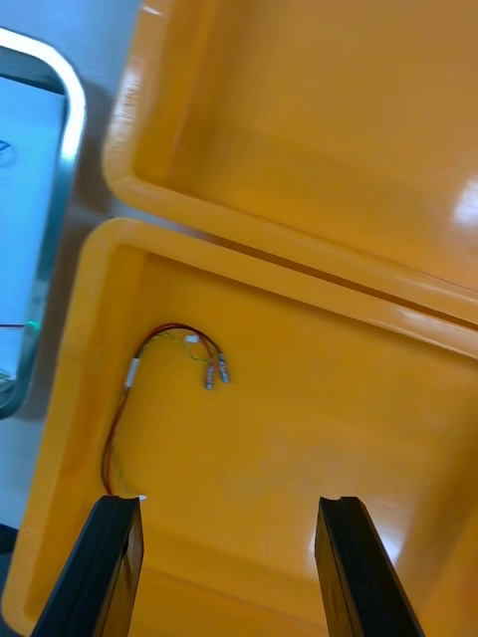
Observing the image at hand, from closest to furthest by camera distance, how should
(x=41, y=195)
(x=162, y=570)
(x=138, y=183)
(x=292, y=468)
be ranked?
1. (x=138, y=183)
2. (x=41, y=195)
3. (x=292, y=468)
4. (x=162, y=570)

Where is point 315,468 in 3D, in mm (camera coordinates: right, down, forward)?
(66, 118, 307)

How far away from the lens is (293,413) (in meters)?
0.298

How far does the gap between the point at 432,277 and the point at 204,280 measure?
15.9 centimetres

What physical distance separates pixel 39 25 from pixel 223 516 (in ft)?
1.251

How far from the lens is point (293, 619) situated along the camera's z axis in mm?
336

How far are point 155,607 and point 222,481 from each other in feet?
0.376

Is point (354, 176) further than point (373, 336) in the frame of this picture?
No

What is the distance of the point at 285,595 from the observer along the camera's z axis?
33.3cm

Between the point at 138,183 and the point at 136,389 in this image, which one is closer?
the point at 138,183

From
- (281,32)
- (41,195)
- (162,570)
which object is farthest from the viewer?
(162,570)

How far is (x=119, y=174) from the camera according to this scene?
0.684 ft

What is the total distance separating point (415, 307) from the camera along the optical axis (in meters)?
0.218

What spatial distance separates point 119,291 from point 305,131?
6.32 inches

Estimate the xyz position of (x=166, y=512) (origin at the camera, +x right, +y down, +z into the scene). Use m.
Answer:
(-0.053, 0.160, 0.323)

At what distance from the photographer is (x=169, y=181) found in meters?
0.268

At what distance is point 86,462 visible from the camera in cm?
30.7

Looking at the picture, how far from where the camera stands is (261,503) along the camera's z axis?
316 mm

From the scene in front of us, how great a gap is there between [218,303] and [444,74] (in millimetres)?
207

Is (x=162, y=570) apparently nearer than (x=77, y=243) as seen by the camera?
No

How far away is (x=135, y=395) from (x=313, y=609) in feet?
0.792

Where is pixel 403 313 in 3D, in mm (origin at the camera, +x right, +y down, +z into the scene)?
(95, -3, 215)

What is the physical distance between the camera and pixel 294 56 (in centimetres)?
24.9
